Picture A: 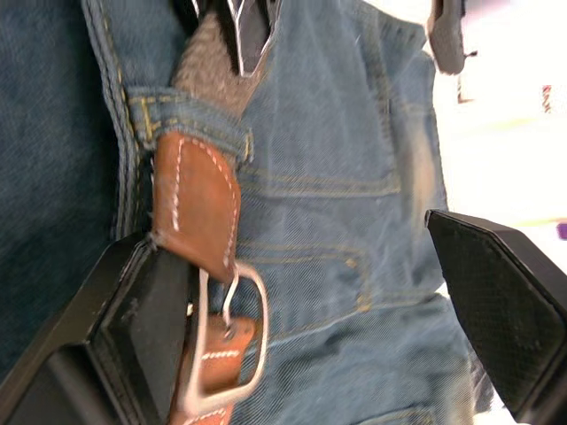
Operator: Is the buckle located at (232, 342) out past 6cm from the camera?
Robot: yep
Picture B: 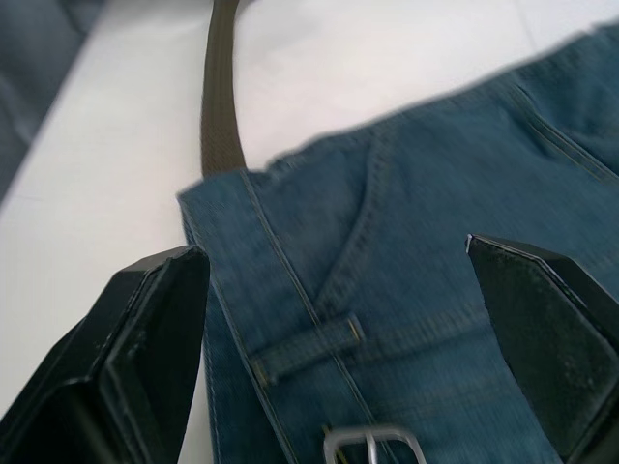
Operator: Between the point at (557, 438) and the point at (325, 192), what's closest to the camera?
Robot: the point at (557, 438)
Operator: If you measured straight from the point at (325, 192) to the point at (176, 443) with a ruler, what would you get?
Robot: 18.3cm
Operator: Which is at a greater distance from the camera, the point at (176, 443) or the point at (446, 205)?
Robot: the point at (446, 205)
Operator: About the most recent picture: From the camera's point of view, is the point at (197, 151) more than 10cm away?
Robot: yep
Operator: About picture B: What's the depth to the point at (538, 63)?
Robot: 30.3cm
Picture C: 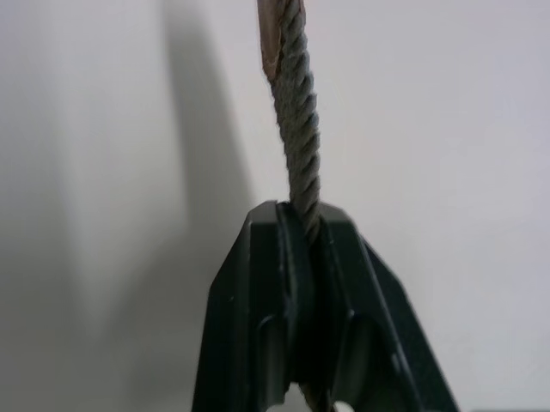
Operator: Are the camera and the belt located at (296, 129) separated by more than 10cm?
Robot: nope
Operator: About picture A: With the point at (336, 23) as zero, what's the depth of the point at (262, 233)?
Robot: -9.4cm
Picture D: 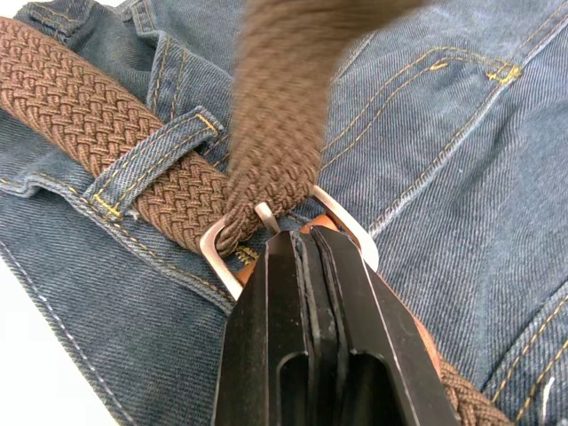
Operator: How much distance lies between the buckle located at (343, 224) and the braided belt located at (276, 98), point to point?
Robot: 4.1cm
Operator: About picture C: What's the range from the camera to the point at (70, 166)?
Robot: 12.4cm
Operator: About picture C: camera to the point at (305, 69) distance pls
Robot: 6.9cm
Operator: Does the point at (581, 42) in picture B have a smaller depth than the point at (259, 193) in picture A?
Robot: nope
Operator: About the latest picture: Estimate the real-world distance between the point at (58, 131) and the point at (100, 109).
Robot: 1.6cm
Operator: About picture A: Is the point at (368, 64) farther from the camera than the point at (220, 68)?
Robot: yep
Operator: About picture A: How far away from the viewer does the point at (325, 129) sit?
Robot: 21.8cm
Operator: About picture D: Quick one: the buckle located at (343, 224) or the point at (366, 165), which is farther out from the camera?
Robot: the point at (366, 165)
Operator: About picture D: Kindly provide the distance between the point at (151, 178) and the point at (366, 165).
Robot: 8.0cm
